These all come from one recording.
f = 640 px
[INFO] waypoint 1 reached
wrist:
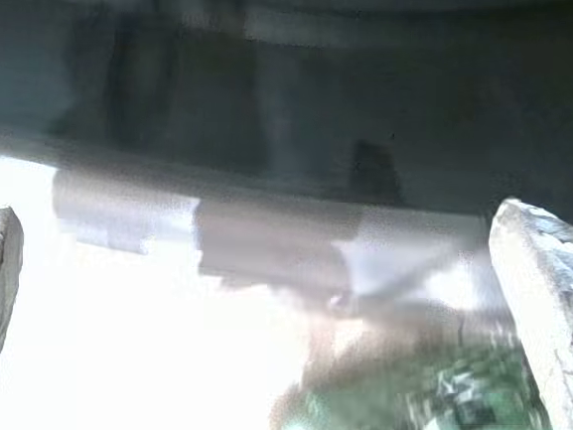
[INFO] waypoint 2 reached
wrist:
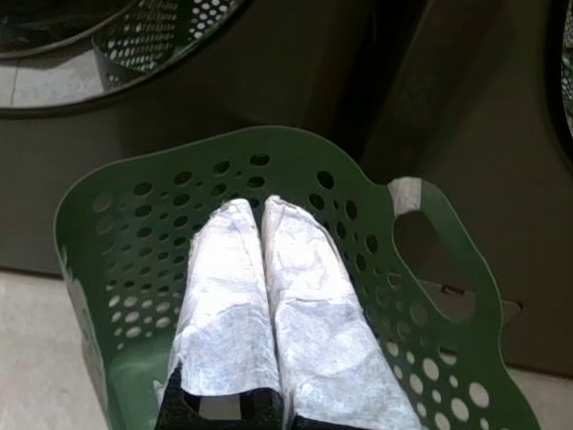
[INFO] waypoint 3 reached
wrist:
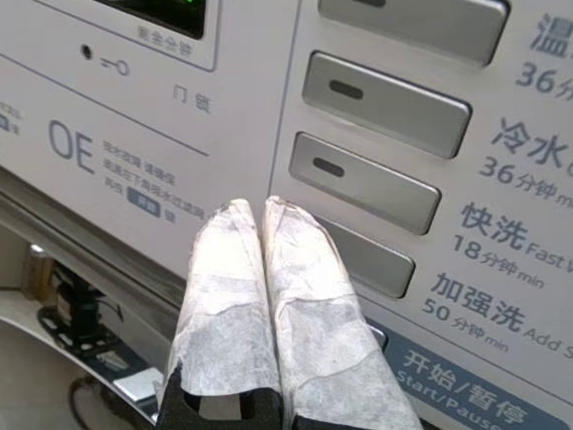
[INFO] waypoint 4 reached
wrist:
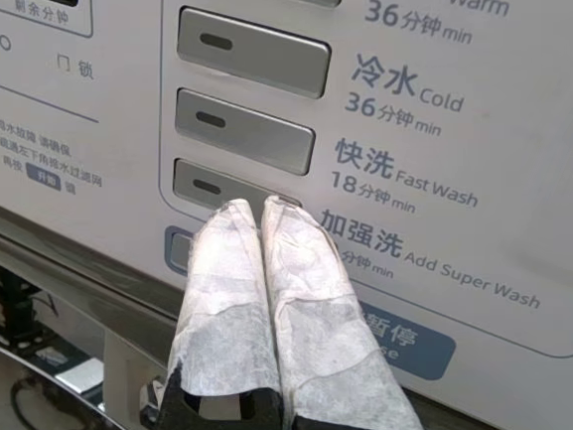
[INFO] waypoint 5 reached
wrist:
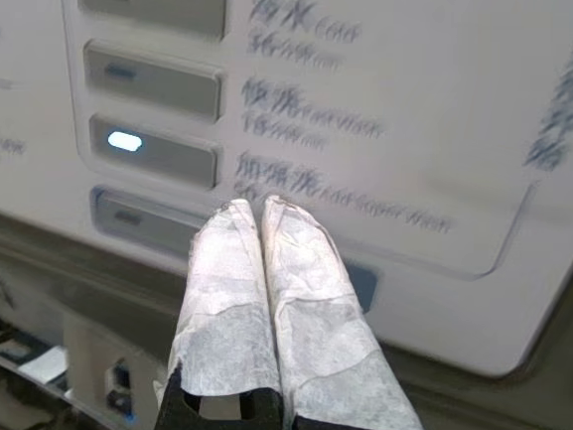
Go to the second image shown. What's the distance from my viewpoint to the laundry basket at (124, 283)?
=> 64.9 cm.
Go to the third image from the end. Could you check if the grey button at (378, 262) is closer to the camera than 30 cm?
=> Yes.
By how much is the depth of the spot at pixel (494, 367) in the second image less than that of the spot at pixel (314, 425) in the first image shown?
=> 11.5 cm.
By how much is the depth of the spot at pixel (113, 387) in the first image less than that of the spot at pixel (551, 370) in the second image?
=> 26.1 cm.
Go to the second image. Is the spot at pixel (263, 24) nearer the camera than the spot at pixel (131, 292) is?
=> Yes.
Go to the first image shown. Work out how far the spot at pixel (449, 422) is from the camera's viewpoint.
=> 62.4 cm.
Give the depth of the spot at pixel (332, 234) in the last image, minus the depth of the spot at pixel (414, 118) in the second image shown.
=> -40.9 cm.
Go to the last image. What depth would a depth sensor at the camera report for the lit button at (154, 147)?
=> 15.8 cm.
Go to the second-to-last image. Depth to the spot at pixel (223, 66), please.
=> 14.4 cm.
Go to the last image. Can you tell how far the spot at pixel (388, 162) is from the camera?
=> 14.2 cm.
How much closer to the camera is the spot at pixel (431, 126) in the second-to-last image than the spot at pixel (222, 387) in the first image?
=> 46.4 cm.
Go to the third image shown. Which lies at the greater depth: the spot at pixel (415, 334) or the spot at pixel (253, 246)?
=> The spot at pixel (415, 334).
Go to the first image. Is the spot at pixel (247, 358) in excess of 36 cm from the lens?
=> Yes.
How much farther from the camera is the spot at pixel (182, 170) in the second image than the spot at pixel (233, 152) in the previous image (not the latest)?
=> 42.6 cm.
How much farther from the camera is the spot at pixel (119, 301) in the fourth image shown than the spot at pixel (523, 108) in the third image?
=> 7.4 cm.
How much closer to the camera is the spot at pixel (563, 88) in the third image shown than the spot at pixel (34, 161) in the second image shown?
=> 51.6 cm.
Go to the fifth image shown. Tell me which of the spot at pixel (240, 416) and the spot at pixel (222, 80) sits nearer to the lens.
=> The spot at pixel (240, 416).
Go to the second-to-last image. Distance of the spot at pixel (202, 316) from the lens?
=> 9.9 cm.
